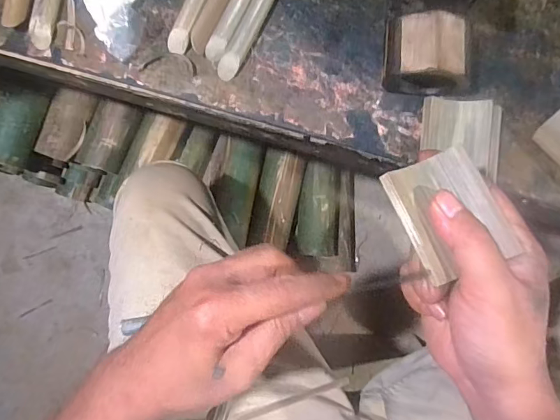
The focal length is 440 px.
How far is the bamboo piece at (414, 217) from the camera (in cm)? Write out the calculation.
Edge pixels: (401, 168), (456, 280)
True size ≈ 7.5 cm
Size in pixels = sqrt((456 - 401)^2 + (280 - 168)^2) = 125 px
Distance = focal length * true size / size in pixels = 440 * 7.5 / 125 = 26.4 cm
